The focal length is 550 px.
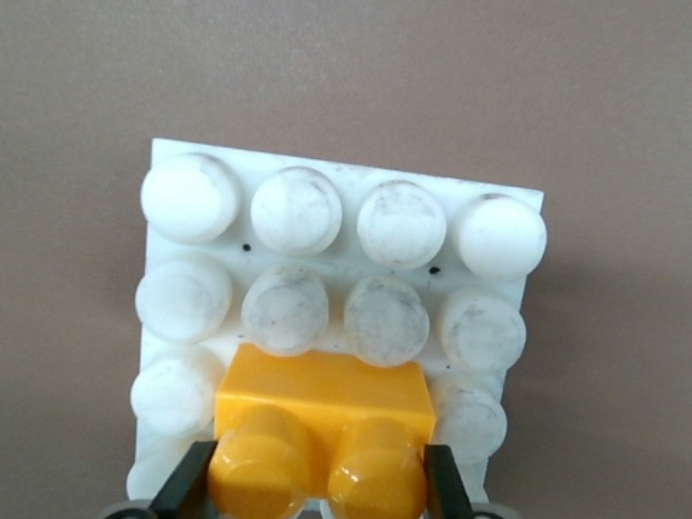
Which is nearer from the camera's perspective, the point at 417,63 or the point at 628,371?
the point at 417,63

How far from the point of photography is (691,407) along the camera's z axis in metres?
0.210

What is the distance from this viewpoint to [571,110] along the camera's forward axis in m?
0.184

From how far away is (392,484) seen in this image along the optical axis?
0.135 m

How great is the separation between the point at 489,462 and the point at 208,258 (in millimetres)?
132

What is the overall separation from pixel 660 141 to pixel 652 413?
104mm

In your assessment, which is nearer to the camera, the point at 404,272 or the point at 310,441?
the point at 310,441

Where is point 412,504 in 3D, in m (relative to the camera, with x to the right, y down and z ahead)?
(0.017, 0.061, 0.137)

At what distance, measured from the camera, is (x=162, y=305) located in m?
0.168

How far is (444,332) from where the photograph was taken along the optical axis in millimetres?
176

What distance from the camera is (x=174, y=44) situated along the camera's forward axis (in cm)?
17.4

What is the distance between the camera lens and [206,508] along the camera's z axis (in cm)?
14.8

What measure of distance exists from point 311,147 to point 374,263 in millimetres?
44

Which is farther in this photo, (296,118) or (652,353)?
(652,353)

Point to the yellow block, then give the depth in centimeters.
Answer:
(320, 445), 15.0 centimeters

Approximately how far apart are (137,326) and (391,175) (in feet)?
0.338

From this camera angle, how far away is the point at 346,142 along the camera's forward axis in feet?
0.600

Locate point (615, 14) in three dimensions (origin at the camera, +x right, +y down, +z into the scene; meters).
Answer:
(0.088, -0.080, 0.178)
